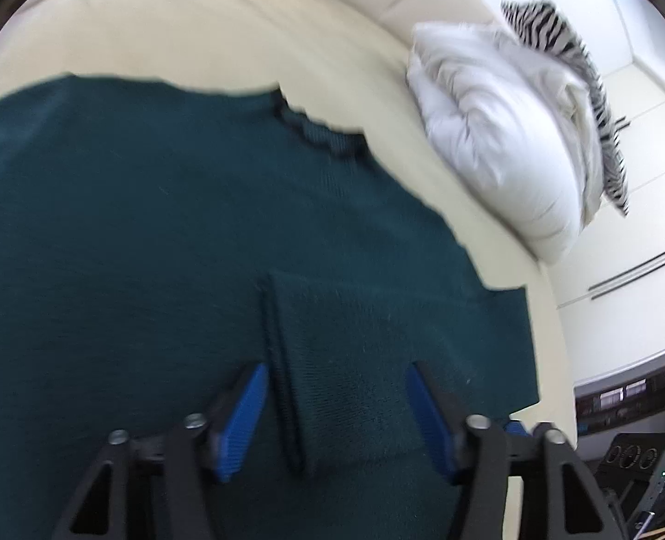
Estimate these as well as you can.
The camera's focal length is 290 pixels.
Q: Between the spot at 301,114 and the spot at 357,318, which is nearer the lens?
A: spot at 357,318
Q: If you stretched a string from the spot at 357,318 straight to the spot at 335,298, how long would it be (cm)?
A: 1.9
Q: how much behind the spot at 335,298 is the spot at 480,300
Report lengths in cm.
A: 11.1
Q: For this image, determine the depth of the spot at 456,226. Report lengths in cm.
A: 31.3
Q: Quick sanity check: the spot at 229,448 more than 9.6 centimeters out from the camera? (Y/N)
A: N
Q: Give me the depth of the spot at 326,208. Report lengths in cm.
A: 17.2
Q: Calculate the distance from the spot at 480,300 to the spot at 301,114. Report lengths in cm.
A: 24.3
